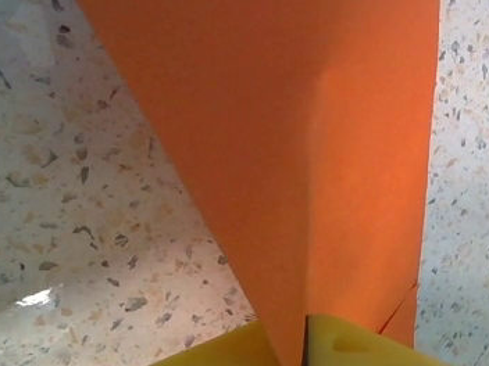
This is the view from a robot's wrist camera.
Question: What's the forward offset of the creased bright orange paper sheet at pixel 268,32 from the fingertips along the tool axis?
Answer: approx. 1.2 inches

Question: Homework: in the wrist camera image, how far above or below the gripper axis is the creased bright orange paper sheet at pixel 268,32?
Answer: up 1.8 inches

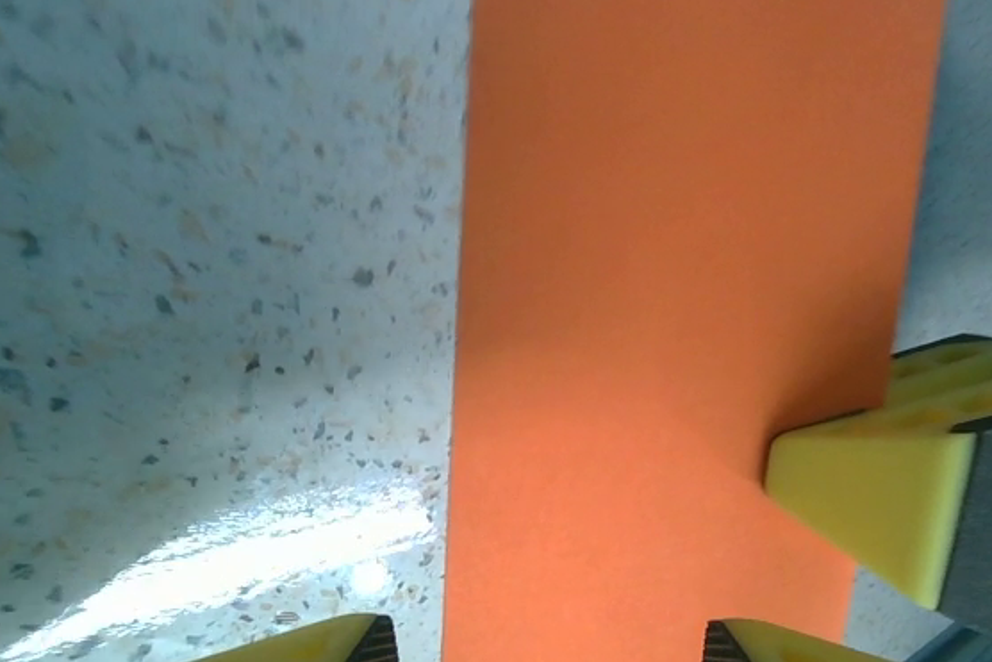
Question: What's the forward offset of the orange paper at pixel 696,136 from the fingertips along the tool axis?
Answer: approx. 3.2 inches

Question: Homework: in the wrist camera image, how far above or below the gripper axis is the orange paper at pixel 696,136?
Answer: up 2.2 inches

